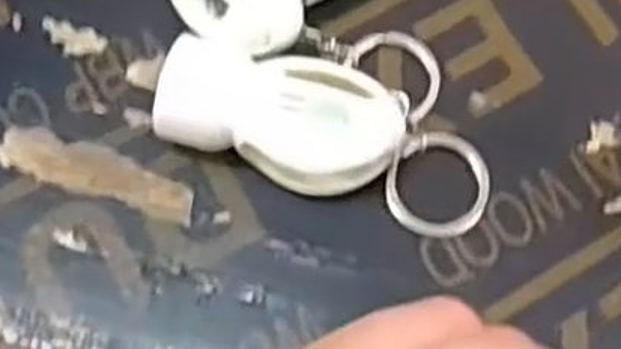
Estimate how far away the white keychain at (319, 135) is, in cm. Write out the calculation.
Edges: (161, 66), (490, 176)
Actual size: about 9.7 cm
Apparent size = sqrt((490 - 161)^2 + (176 - 66)^2) = 347 px
Focal length: about 1010 px
Depth = focal length * actual size / apparent size = 1010 * 9.7 / 347 = 28.2 cm
